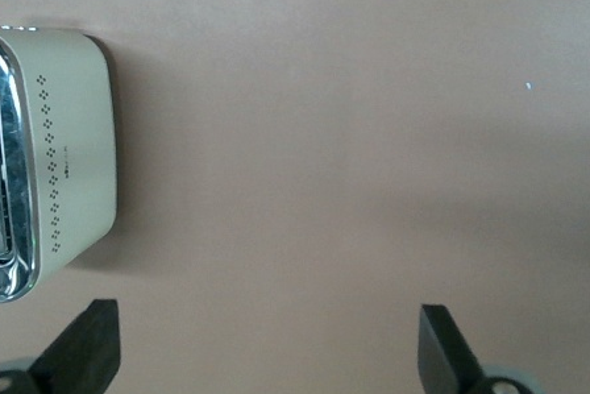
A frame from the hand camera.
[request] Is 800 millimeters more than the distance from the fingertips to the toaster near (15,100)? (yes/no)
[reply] Yes
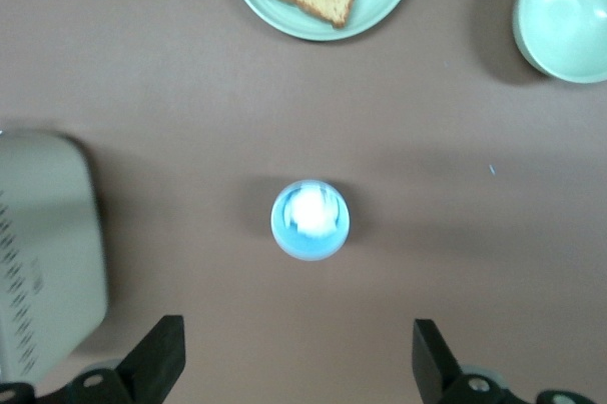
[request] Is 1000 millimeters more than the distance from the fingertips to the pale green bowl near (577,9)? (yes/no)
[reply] Yes
